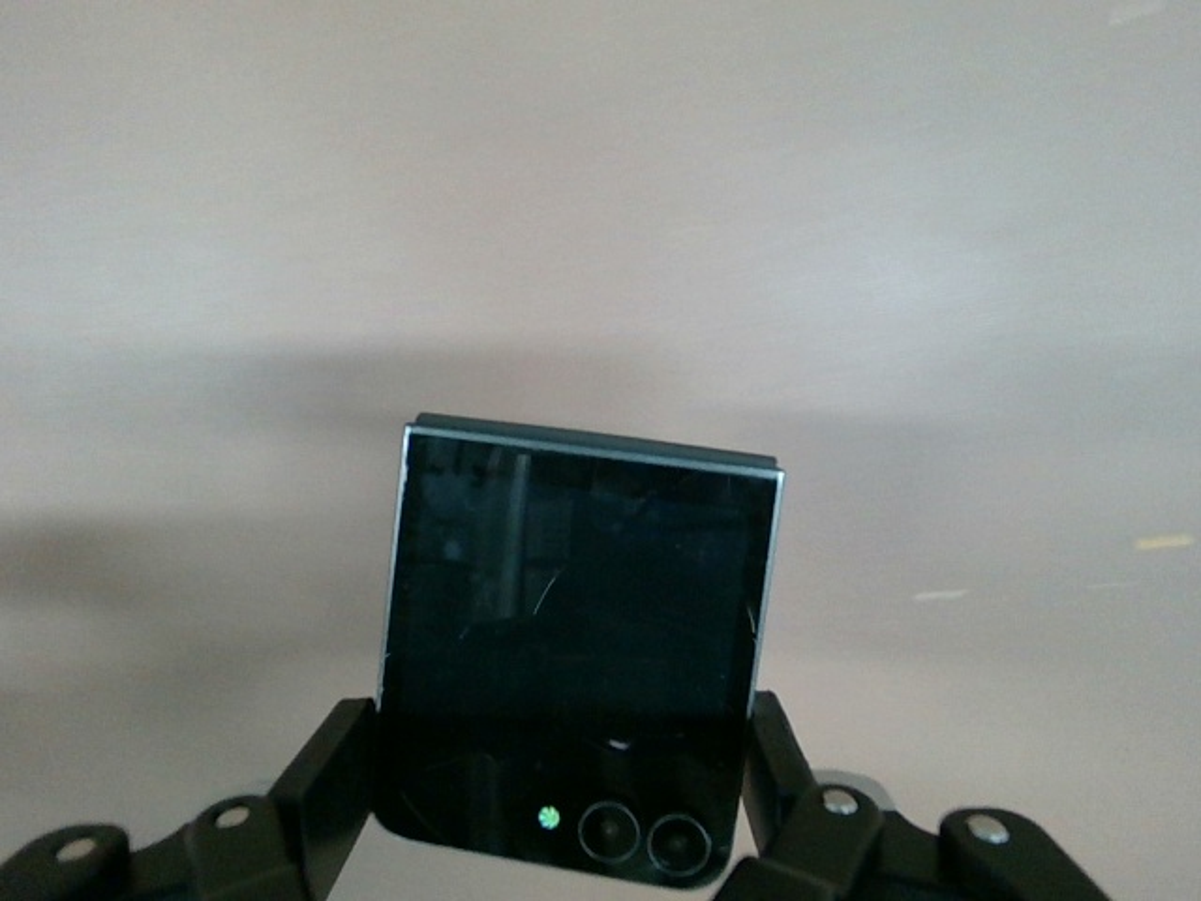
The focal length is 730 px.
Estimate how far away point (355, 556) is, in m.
0.271
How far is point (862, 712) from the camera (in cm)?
27.4
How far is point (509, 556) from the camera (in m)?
0.135
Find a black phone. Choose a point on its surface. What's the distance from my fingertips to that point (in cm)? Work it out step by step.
Where the fingertips would meet: pixel (557, 717), depth ≈ 16.4 cm
Black phone: pixel (582, 571), depth ≈ 13.4 cm
Ahead = object depth - fingertip depth = 13.4 - 16.4 = -3.0 cm
Right of the fingertips ≈ 0.7 cm
Down from the fingertips ≈ -3.8 cm
Total distance = √(ahead² + right² + down²) = √((-3.0)² + 0.7² + (-3.8)²) = 4.9 cm
